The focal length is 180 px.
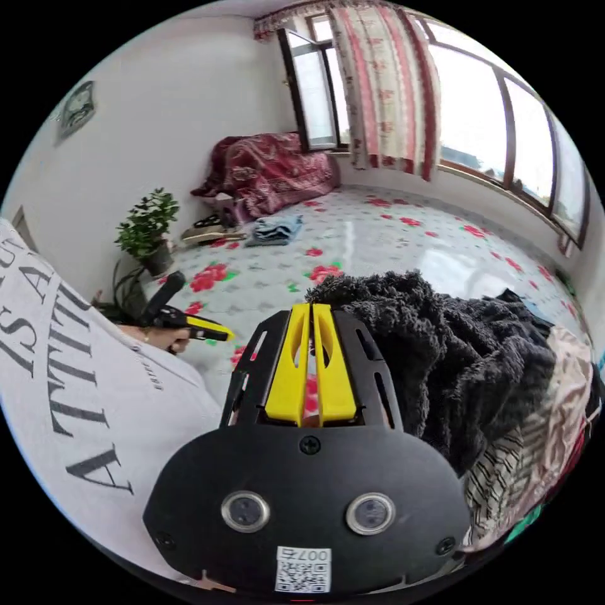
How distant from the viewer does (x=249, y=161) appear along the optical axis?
41.09 inches

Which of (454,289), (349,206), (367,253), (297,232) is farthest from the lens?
(349,206)

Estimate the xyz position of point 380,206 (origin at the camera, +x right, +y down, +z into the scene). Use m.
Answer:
(0.626, -0.845, 1.231)

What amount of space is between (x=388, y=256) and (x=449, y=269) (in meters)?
0.316

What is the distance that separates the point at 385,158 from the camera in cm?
120.7

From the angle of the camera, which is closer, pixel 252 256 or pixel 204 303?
pixel 204 303

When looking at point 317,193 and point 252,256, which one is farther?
point 317,193

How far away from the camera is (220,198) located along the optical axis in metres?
1.144

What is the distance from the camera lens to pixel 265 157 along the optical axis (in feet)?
3.606

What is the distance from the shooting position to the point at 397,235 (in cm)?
89.6

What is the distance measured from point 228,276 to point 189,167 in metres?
1.228

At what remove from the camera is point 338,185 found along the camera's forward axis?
5.563 ft

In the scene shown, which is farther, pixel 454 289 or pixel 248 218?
pixel 248 218

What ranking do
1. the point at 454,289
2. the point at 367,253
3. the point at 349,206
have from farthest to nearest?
the point at 349,206
the point at 367,253
the point at 454,289

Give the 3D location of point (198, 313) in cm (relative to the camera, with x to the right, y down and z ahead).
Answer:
(-43.8, 1.6, 65.7)

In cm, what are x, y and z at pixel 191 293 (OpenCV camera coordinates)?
(-54.9, -7.5, 75.3)

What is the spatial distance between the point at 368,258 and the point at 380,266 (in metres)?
0.077

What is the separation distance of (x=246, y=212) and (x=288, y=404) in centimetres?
144.4

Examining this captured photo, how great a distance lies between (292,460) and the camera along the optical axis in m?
0.041

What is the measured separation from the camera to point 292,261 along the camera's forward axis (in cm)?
81.5

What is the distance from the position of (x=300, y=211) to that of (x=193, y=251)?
864 mm

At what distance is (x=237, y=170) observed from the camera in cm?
105.5

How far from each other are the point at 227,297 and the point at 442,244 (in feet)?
3.875
